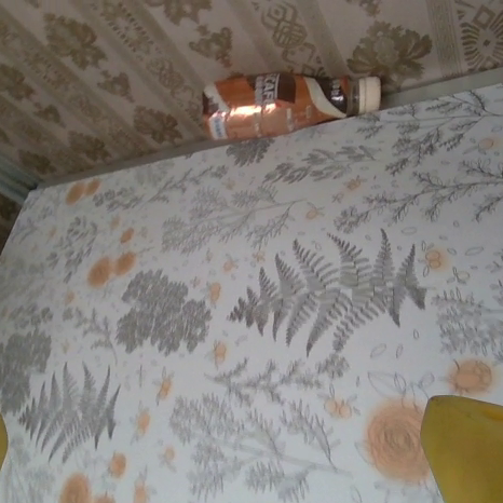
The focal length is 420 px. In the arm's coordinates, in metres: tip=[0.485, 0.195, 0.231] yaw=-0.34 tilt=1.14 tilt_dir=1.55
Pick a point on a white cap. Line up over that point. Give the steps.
White cap: pixel (369, 85)
Spot straight below the gripper: (423, 490)
Gap right in the picture ≈ 0.051 m (measured in the arm's xy plane; from this camera angle, the point appears left of the landing spot)
Gap up in the picture ≈ 0.312 m
Picture right, in the arm's axes = (cos(yaw), sin(yaw)) = (cos(-0.34), sin(-0.34)) = (0.943, -0.333)
Picture up, in the arm's axes = (-sin(yaw), cos(yaw)) = (0.333, 0.943)
Move = gap right × picture right + gap up × picture up = 0.051 × (0.943, -0.333) + 0.312 × (0.333, 0.943) = (0.152, 0.277) m
Target = tip + move = (0.485, 0.195) + (0.152, 0.277) = (0.637, 0.472) m
Length of the move = √(0.152² + 0.277²) = 0.316 m
Lined up already (within 0.02 m)? 0.316 ≥ 0.02, so no
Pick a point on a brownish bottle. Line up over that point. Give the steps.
Brownish bottle: pixel (268, 105)
Spot straight below the gripper: (423, 490)
Gap right in the picture ≈ -0.033 m
Gap up in the picture ≈ 0.311 m
Picture right, in the arm's axes = (cos(yaw), sin(yaw)) = (cos(-0.34), sin(-0.34)) = (0.943, -0.333)
Picture up, in the arm's axes = (-sin(yaw), cos(yaw)) = (0.333, 0.943)
Move = gap right × picture right + gap up × picture up = -0.033 × (0.943, -0.333) + 0.311 × (0.333, 0.943) = (0.072, 0.304) m
Target = tip + move = (0.485, 0.195) + (0.072, 0.304) = (0.557, 0.499) m
Length of the move = √(0.072² + 0.304²) = 0.312 m
Lined up already (within 0.02 m)? 0.312 ≥ 0.02, so no
